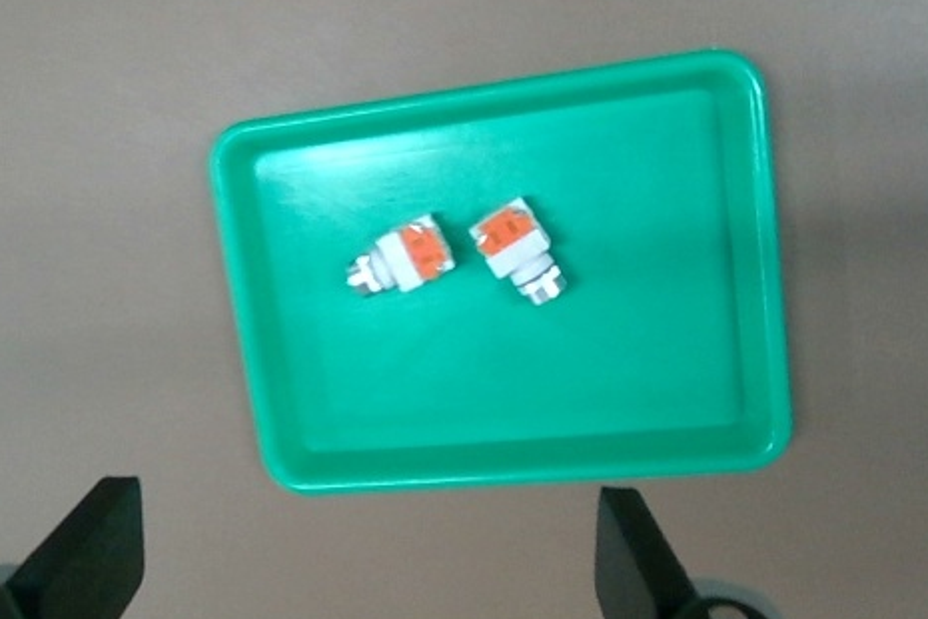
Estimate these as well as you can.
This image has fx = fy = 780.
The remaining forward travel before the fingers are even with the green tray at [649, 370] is 0.33m.
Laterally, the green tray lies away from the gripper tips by 0.16m to the right.
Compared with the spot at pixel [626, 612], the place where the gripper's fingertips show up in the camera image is higher.
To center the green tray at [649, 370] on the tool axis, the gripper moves 0.16m to the right and 0.05m down.
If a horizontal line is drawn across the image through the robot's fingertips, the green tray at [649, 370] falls above it.
